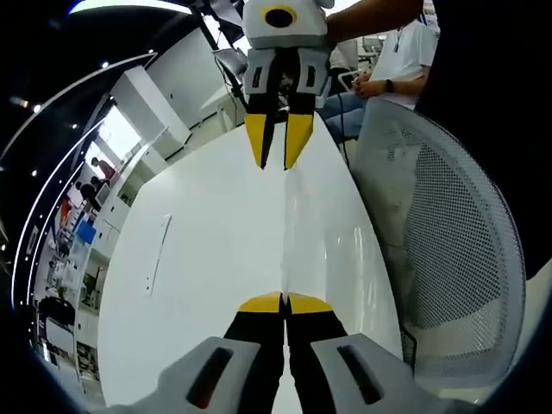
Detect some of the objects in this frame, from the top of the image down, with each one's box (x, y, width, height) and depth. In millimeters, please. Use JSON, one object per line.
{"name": "white cabinet", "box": [153, 128, 36, 32], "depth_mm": 3636}
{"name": "white cabinet", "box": [141, 148, 27, 28], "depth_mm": 2628}

